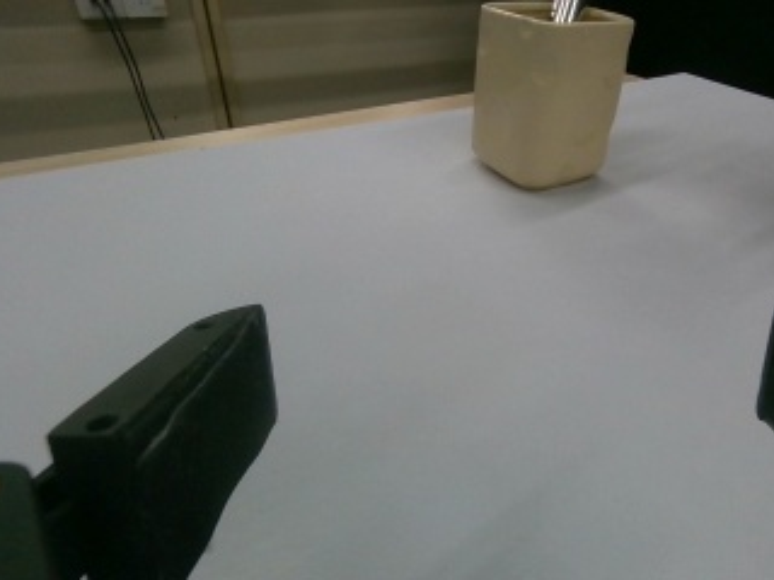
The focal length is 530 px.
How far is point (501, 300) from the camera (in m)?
0.267
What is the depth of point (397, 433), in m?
0.197
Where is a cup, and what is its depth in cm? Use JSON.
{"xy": [552, 66], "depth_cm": 31.4}
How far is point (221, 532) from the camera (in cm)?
16.3
